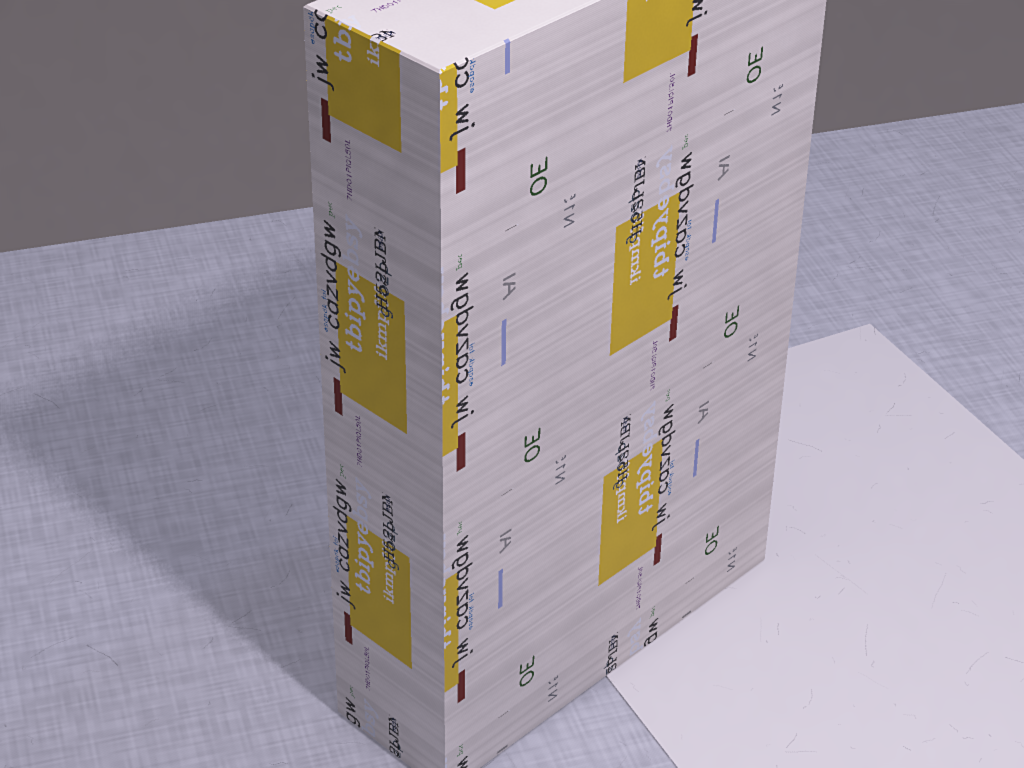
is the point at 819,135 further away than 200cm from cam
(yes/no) no
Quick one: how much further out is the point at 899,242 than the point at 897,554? ~20.0cm
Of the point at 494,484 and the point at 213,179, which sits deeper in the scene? the point at 213,179
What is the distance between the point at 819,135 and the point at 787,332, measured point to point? ~38.8cm
